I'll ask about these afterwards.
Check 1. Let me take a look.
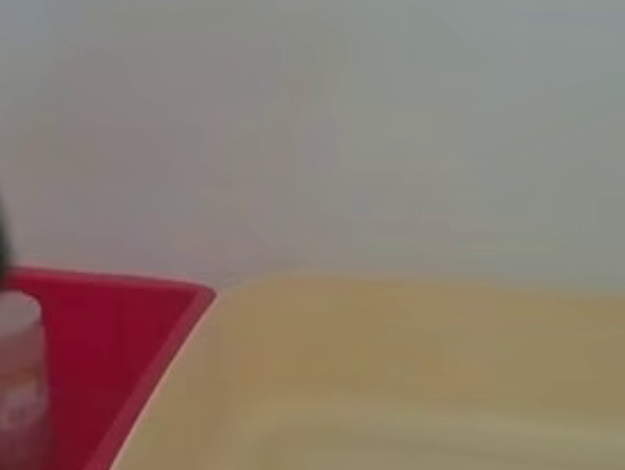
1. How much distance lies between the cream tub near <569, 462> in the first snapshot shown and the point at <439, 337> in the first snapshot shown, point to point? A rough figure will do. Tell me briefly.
I'd say 8 centimeters.
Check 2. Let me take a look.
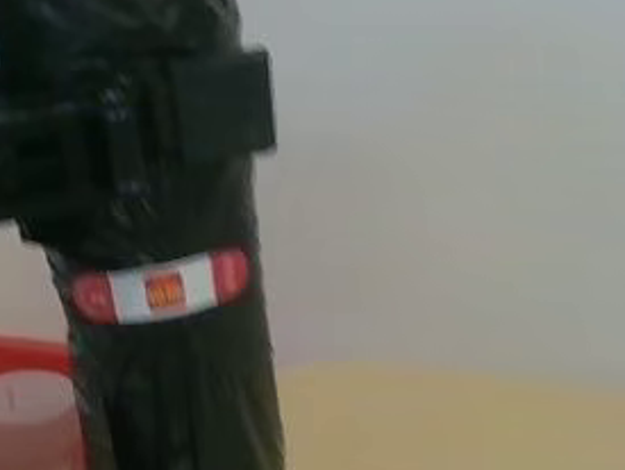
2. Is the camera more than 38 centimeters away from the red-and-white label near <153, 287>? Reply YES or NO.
NO.
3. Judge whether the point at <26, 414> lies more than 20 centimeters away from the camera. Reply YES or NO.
YES.
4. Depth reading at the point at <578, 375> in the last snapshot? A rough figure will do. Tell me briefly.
It's roughly 46 centimeters from the lens.
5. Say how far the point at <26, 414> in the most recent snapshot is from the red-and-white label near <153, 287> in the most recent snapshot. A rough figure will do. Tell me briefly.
Around 24 centimeters.
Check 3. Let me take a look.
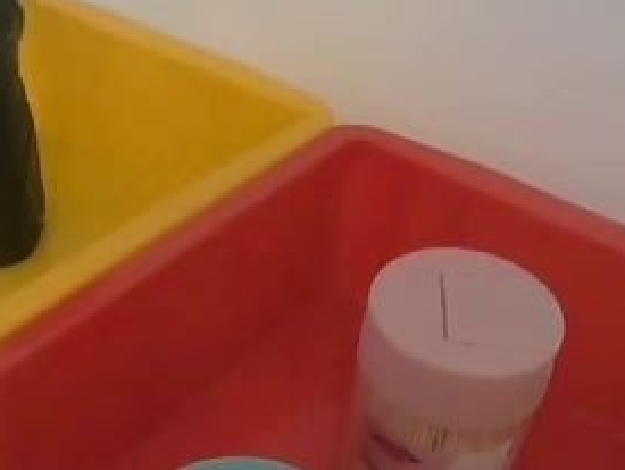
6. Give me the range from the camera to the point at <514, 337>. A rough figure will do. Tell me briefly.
Somewhere near 22 centimeters.
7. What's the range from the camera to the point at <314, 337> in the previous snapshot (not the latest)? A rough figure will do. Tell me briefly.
48 centimeters or so.
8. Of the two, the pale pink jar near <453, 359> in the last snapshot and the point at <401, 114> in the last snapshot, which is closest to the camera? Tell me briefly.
The pale pink jar near <453, 359> in the last snapshot.
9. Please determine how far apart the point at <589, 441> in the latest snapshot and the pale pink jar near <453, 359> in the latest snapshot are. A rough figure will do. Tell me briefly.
Roughly 11 centimeters in a straight line.
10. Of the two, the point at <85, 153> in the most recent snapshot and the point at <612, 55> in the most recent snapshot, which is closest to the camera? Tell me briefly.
The closer one is the point at <612, 55> in the most recent snapshot.
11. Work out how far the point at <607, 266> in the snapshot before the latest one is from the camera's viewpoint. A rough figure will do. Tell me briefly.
I'd estimate 44 centimeters.
